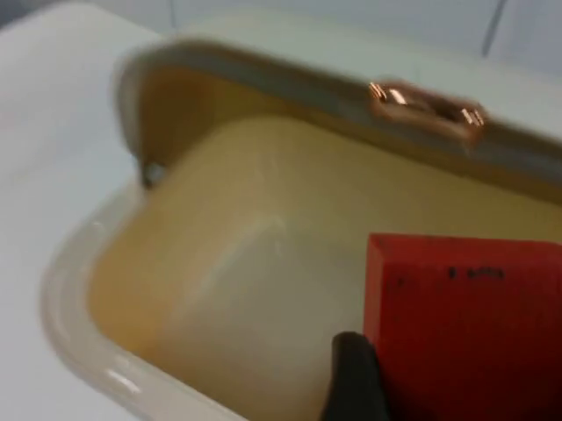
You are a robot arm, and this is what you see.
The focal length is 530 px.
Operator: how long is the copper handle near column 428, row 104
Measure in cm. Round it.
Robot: 5 centimetres
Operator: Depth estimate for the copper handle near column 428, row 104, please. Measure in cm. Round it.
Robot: 22 centimetres
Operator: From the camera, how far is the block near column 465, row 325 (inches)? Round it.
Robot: 4 inches
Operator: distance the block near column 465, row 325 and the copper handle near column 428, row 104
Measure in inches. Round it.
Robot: 6 inches
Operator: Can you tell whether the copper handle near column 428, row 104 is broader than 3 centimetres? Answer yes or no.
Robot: no
